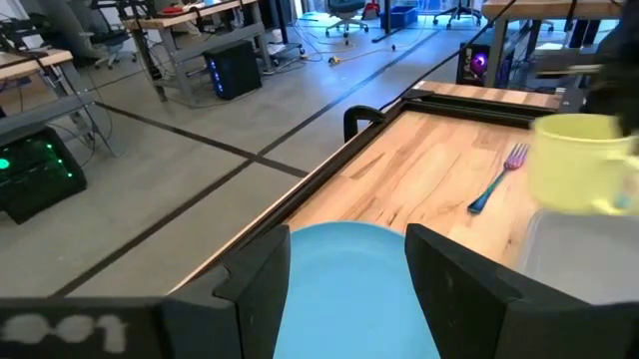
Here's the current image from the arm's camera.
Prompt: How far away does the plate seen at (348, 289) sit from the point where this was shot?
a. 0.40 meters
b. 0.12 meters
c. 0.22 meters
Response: a. 0.40 meters

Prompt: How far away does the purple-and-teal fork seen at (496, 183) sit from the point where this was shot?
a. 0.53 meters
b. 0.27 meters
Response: a. 0.53 meters

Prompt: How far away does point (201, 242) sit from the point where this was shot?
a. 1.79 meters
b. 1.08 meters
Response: a. 1.79 meters

